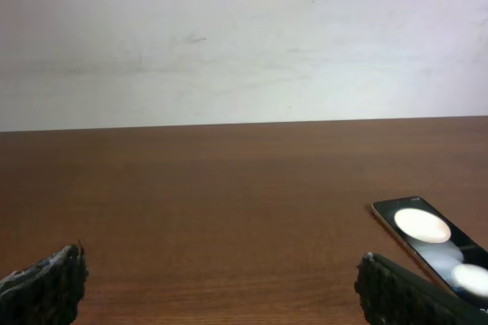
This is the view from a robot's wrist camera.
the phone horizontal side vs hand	right
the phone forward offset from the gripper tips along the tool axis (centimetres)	14.5
